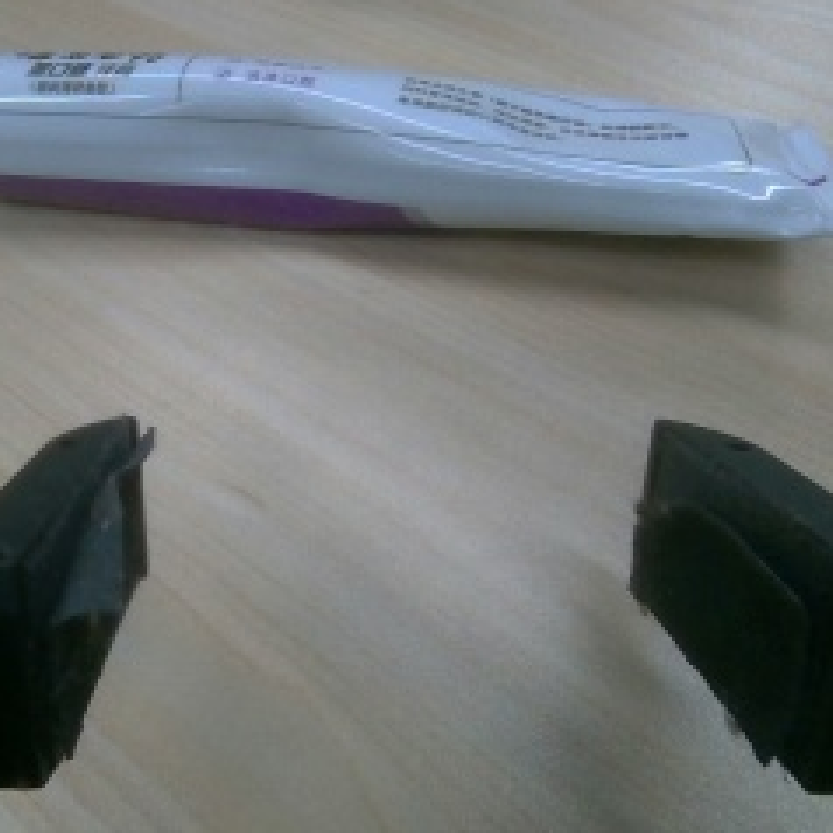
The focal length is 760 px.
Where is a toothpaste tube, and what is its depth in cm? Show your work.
Pixel: (257, 141)
Edge pixels: (362, 225), (372, 72)
Size in the image = sqrt((372 - 362)^2 + (225 - 72)^2) = 153 px
Real size: about 2.9 cm
Depth = focal length * real size / size in the image = 760 * 2.9 / 153 = 14.4 cm
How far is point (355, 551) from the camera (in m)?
0.130
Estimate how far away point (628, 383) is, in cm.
13.8
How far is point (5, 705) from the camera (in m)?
0.066
